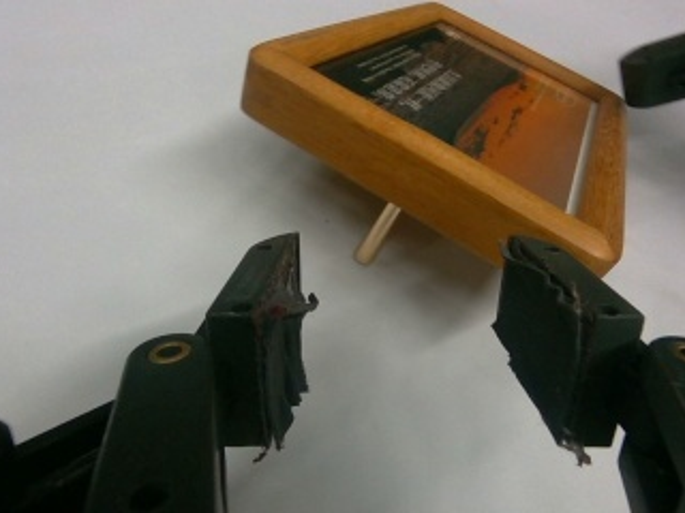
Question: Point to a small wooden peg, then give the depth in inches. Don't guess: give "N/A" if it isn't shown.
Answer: 377,231, 7 inches

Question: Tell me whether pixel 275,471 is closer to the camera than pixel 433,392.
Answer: yes

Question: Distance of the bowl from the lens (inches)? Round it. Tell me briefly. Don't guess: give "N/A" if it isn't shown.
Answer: N/A

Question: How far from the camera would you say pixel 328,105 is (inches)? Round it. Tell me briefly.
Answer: The camera is 5 inches from pixel 328,105.

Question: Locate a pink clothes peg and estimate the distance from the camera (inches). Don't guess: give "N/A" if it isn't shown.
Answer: N/A

